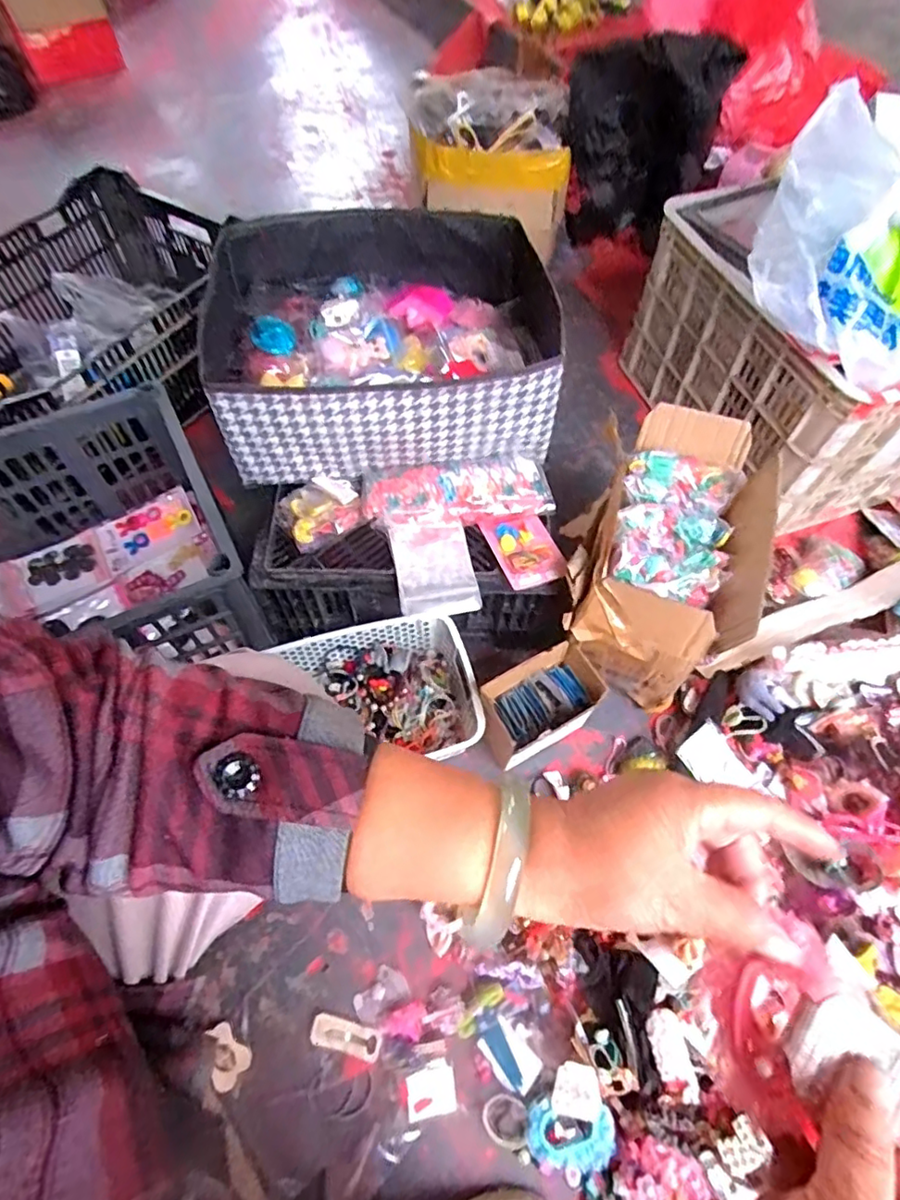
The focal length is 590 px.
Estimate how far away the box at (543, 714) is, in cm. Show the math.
Edges: (486, 742), (596, 674)
Real size ≈ 16.5 cm
Size in the image = sqrt((596 - 486)^2 + (742 - 674)^2) = 129 px
Depth = focal length * real size / size in the image = 590 * 16.5 / 129 = 75.5 cm
